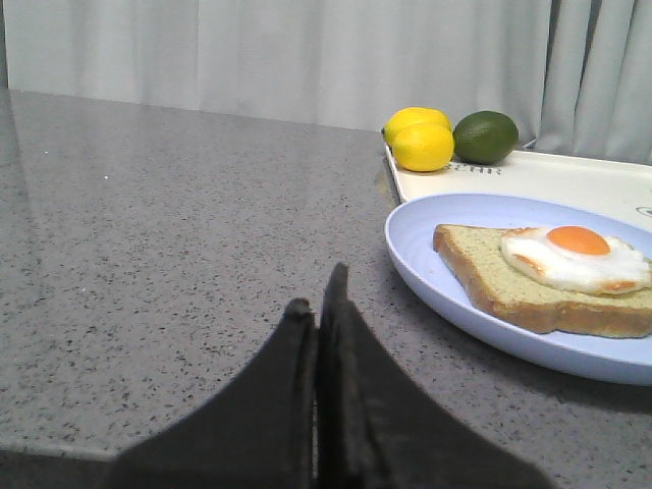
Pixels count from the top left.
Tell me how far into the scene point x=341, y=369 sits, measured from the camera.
About 8.8cm.
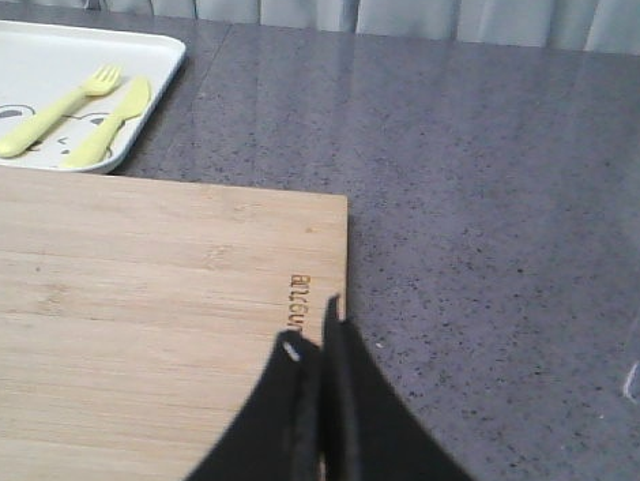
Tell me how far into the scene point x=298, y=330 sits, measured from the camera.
About 32.3cm.
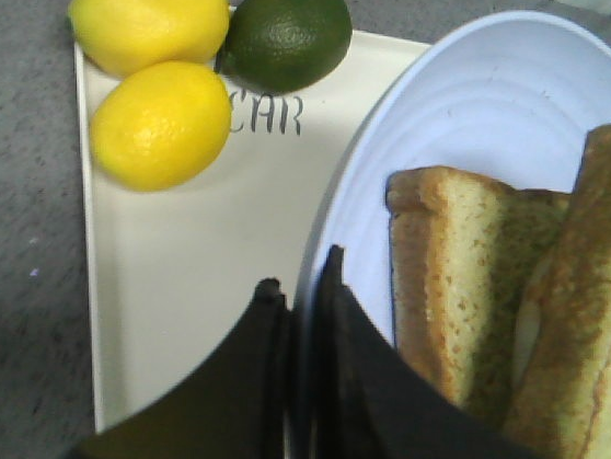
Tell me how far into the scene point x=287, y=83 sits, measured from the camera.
About 33.0cm.
